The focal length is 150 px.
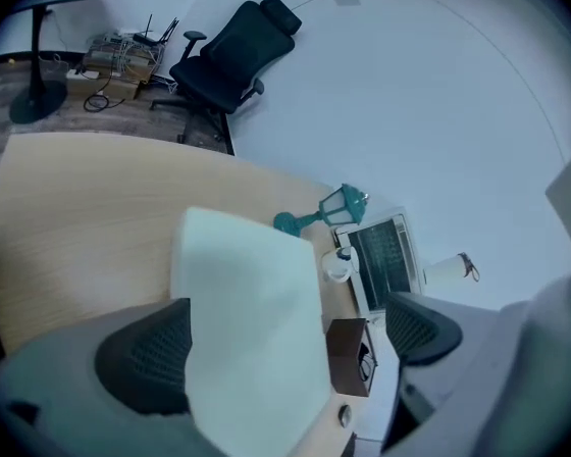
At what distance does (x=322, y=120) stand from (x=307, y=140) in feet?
0.498

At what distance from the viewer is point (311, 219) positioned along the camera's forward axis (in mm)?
344

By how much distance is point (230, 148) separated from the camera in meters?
1.267

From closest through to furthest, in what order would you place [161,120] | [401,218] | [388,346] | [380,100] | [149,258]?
[149,258], [401,218], [380,100], [388,346], [161,120]

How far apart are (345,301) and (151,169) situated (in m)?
0.664

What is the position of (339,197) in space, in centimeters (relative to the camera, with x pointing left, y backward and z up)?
(-9.9, -27.1, 5.7)

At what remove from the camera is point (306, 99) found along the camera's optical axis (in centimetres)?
83.0

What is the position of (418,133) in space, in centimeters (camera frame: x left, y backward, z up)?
(-64.4, -52.7, 46.2)

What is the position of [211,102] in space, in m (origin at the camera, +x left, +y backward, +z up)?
(0.470, -0.750, 0.790)

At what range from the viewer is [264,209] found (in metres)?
0.355

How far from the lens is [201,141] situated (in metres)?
1.092

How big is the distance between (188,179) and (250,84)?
136.3cm

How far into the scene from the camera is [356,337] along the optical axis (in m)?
0.320

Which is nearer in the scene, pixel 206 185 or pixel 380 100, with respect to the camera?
pixel 206 185

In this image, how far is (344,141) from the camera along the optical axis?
0.753m

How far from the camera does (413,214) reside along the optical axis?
0.611m

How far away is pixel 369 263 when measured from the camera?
0.519 metres

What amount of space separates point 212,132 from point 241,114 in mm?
306

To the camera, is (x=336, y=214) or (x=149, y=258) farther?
(x=336, y=214)

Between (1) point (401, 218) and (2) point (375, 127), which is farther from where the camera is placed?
(2) point (375, 127)

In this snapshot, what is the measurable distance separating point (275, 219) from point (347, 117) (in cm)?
79.1

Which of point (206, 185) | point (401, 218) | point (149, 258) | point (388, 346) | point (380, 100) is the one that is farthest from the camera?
point (388, 346)

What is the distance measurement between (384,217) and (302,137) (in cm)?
72.5
